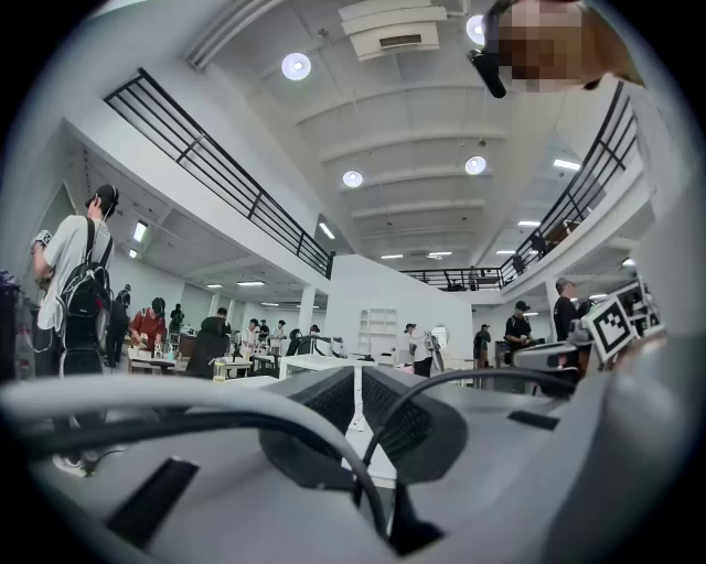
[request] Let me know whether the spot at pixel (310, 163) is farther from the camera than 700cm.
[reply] No.
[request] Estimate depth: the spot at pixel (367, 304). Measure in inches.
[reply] 174.5in.
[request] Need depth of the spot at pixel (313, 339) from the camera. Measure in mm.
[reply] 3293mm.
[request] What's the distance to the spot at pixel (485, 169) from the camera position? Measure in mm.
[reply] 3932mm.
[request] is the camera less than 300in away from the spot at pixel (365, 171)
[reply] Yes.
